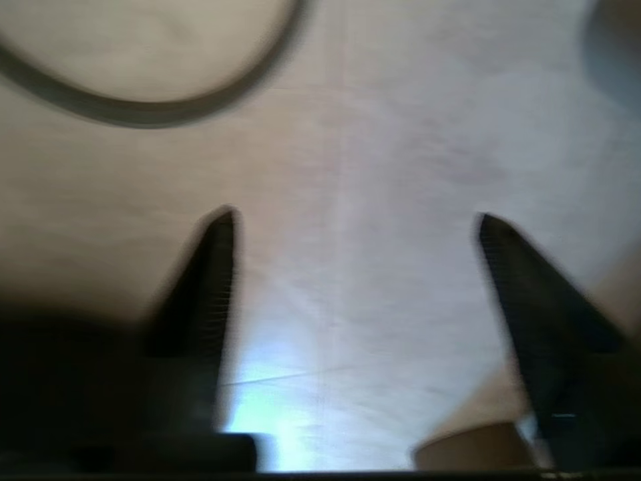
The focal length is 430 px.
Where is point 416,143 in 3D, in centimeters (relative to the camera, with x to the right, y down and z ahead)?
(9.4, -9.6, 42.3)

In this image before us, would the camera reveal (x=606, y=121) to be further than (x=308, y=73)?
Yes

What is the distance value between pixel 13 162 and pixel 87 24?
0.145 m

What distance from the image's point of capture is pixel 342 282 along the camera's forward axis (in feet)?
1.805

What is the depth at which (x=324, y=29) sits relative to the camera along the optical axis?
1.095 ft

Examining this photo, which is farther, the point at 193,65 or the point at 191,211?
the point at 191,211

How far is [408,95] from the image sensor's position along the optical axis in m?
0.385

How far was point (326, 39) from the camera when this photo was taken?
33.9 cm

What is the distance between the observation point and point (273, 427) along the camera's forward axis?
78.9cm

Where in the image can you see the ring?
(121, 111)

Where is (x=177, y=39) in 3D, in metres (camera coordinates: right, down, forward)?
(-0.107, -0.150, 0.323)

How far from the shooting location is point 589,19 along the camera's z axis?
1.152 ft

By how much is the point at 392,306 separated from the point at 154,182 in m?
0.357

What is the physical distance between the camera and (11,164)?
37.0 cm

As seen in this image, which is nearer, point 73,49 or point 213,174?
point 73,49

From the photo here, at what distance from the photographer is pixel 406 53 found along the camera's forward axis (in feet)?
1.175

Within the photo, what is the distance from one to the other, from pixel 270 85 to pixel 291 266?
0.733ft

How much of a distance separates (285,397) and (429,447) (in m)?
0.435
